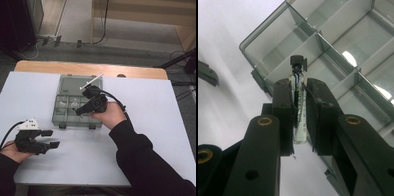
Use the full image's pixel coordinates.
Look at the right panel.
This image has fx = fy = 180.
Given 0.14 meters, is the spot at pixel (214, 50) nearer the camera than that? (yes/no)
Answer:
No
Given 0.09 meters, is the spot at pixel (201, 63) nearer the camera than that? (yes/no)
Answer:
No
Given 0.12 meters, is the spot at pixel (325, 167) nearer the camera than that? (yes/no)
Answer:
No
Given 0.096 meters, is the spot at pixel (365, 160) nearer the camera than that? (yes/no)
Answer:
Yes
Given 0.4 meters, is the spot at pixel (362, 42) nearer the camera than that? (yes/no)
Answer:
Yes
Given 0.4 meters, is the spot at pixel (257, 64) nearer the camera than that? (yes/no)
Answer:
Yes
